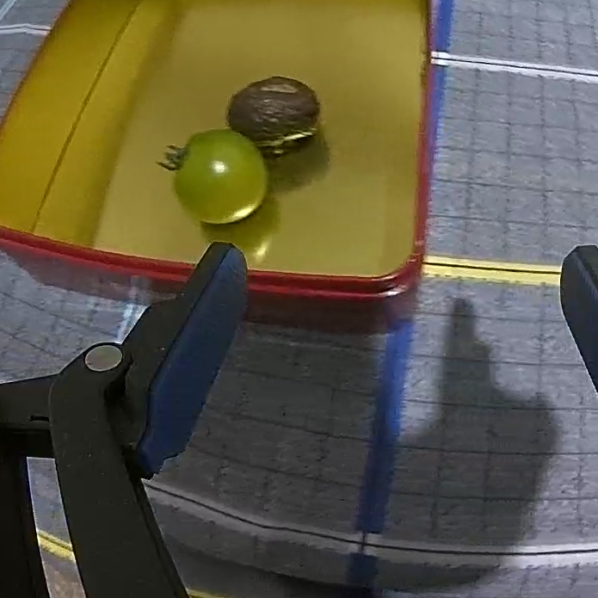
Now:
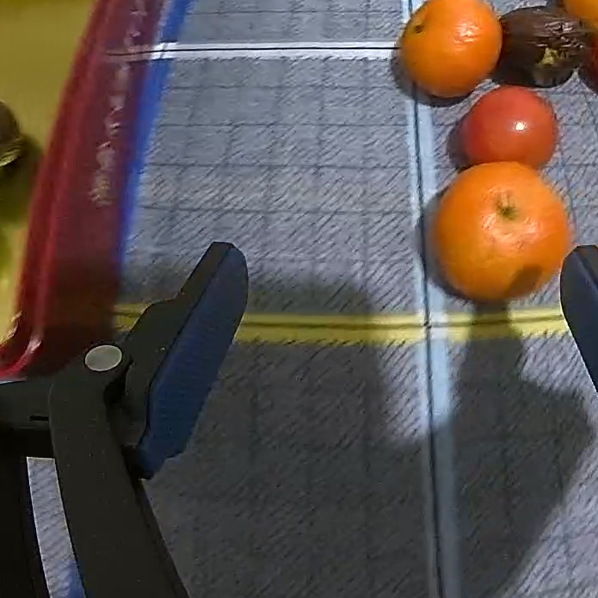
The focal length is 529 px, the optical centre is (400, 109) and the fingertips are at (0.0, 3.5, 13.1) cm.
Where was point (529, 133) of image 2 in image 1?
out of view
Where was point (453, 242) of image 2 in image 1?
out of view
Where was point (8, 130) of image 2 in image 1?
[316, 104]
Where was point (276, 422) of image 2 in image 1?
[558, 349]
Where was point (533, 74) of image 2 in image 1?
out of view
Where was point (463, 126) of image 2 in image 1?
out of view
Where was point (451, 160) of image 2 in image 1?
out of view
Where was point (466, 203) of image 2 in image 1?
out of view
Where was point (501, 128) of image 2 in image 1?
out of view
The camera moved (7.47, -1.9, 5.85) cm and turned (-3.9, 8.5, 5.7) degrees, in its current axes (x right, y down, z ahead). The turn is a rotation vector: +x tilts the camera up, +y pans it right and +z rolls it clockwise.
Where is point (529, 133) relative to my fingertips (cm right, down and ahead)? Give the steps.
Same point in image 1: out of view, so can't triangulate
Estimated depth: about 16.2 cm
Right of the camera = (x - centre x) * depth / focal length = (529 - 400) * 16.2 / 529 = 4.0 cm
Down from the camera = (y - centre y) * depth / focal length = (133 - 109) * 16.2 / 529 = 0.7 cm
From the fingertips = (right, down, depth) - fingertips = (4.0, 0.7, 16.2) - (0.0, 3.5, 13.1) = (4.0, -2.8, 3.1) cm
Between the fingers? no
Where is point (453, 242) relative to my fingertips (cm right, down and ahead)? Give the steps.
Same point in image 1: out of view, so can't triangulate
Estimated depth: about 14.0 cm
Right of the camera = (x - centre x) * depth / focal length = (453 - 400) * 14.0 / 529 = 1.4 cm
Down from the camera = (y - centre y) * depth / focal length = (242 - 109) * 14.0 / 529 = 3.5 cm
From the fingertips = (right, down, depth) - fingertips = (1.4, 3.5, 14.0) - (0.0, 3.5, 13.1) = (1.4, 0.0, 0.9) cm
Between the fingers? maybe
